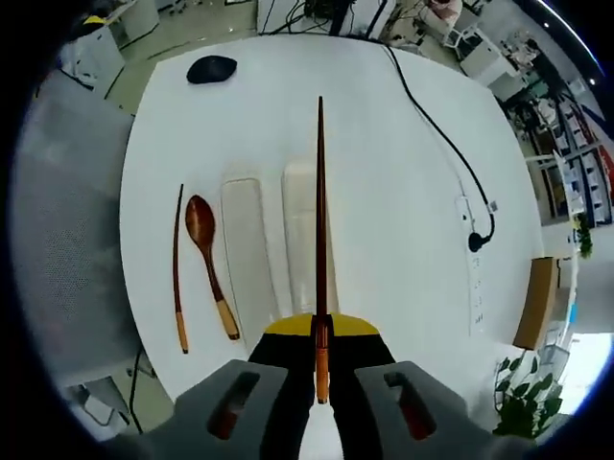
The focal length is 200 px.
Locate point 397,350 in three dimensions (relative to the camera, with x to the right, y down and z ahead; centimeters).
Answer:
(12.6, 19.7, 25.4)

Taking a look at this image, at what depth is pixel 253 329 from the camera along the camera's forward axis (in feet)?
0.73

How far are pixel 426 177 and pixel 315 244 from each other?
0.751 ft

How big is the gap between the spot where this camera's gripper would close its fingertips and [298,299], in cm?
12.0

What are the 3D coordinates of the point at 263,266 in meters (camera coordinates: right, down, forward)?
(-0.066, 0.052, 0.239)

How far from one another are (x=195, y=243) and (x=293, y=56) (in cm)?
39.3

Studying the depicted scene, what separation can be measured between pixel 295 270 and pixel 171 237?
175 millimetres

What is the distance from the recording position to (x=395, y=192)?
0.29m

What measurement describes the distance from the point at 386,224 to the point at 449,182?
6.98 inches

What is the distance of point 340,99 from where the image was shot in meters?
0.30

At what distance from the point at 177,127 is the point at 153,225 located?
0.16 metres

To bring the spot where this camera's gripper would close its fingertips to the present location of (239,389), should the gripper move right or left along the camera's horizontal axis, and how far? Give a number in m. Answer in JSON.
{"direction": "left", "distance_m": 0.036}

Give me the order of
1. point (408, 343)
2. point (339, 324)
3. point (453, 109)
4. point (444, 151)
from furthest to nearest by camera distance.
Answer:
point (453, 109) → point (444, 151) → point (408, 343) → point (339, 324)

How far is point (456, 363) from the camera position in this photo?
271 mm

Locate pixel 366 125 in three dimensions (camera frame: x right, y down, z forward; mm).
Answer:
(83, -166, 304)

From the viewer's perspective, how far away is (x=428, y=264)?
11.23 inches

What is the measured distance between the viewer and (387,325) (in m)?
0.26

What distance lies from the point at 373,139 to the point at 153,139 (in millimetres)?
369

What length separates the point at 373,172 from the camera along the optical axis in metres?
0.29

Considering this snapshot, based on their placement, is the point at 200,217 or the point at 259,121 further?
the point at 259,121

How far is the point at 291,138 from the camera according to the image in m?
0.27

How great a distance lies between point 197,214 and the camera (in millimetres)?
218

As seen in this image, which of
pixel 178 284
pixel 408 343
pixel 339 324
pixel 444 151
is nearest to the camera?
pixel 339 324

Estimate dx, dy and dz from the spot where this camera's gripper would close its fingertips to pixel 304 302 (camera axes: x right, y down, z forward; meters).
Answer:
(-0.026, 0.040, 0.108)

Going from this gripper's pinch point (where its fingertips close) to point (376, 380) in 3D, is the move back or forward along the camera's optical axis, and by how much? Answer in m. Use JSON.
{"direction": "back", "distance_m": 0.078}

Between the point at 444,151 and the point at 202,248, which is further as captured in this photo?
the point at 444,151

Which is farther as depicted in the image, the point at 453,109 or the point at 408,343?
the point at 453,109
